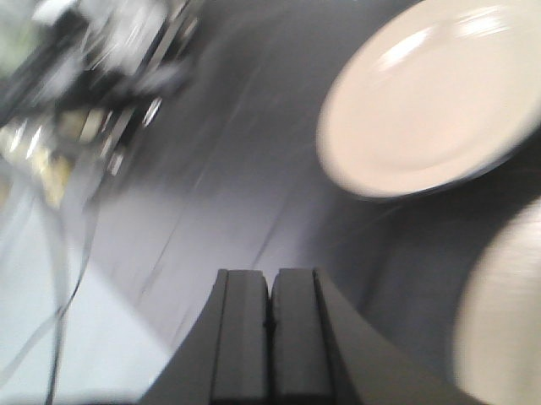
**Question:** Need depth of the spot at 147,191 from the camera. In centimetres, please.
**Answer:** 78.8 centimeters from the camera.

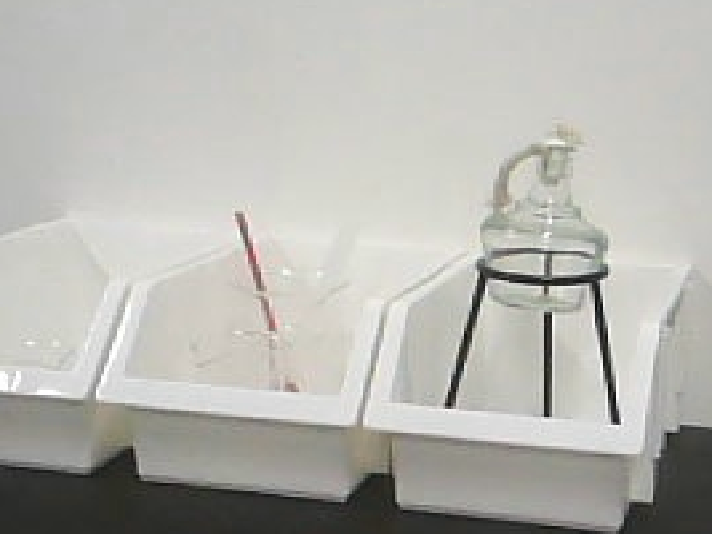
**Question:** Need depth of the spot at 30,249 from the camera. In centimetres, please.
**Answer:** 97.5 centimeters from the camera.

